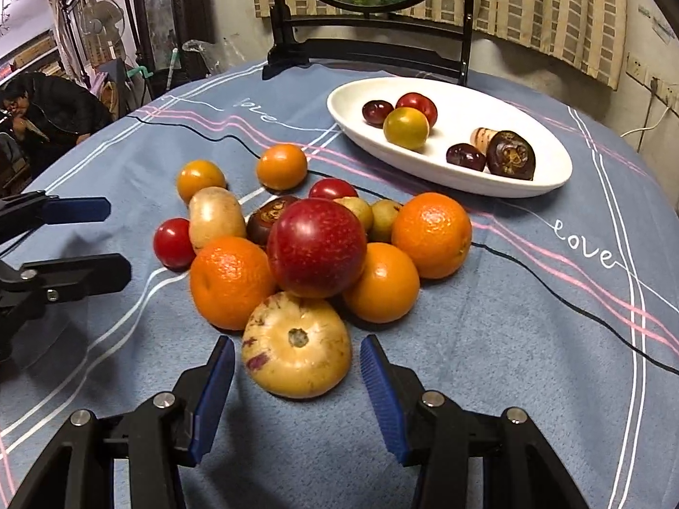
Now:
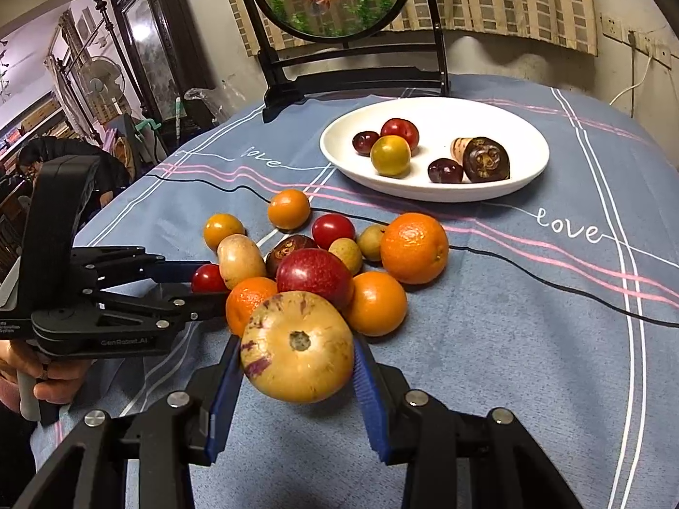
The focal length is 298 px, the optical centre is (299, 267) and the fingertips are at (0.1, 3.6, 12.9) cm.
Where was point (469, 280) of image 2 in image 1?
[487, 283]
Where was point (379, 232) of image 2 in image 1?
[392, 209]
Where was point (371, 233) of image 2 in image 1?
[383, 208]
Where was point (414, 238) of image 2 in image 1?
[440, 224]
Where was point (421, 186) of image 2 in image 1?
[443, 166]
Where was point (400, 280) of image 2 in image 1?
[417, 268]
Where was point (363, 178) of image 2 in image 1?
[374, 146]
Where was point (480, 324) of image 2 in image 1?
[496, 336]
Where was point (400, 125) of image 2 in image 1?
[420, 101]
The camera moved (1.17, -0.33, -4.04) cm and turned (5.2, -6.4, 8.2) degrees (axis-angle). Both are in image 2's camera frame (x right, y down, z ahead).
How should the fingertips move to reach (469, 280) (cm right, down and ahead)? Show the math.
In image 1: (487, 283)
Lens distortion: too large to triangulate
Estimated depth ~ 17.2 cm
Right of the camera ~ 11.1 cm
Down from the camera ~ 0.9 cm
From the fingertips = (right, down, depth) - fingertips = (11.1, 0.9, 17.2) - (0.1, 3.6, 12.9) = (11.0, -2.7, 4.3) cm
Is that point where the fingertips would close? no
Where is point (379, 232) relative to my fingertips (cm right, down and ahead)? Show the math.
In image 1: (392, 209)
Lens distortion: small
Without the rotation = (392, 209) rotated by (-5.2, 6.4, -8.2) degrees = (420, 219)
Shift in x = 420 - 379 = 41 px
Pixels from centre = 420 - 299 = 121 px
Depth = (focal length * move right - pixels from centre * move ahead) / shift = (298 * 1.17 - 121 * (-4.04)) / 41 = (348.66 - (-488.84)) / 41 = 837.5 / 41 = 20.4 cm
Right of the camera ~ 5.7 cm
Down from the camera ~ -2.5 cm
From the fingertips = (right, down, depth) - fingertips = (5.7, -2.5, 20.4) - (0.1, 3.6, 12.9) = (5.6, -6.1, 7.5) cm
Is that point where the fingertips would close? no
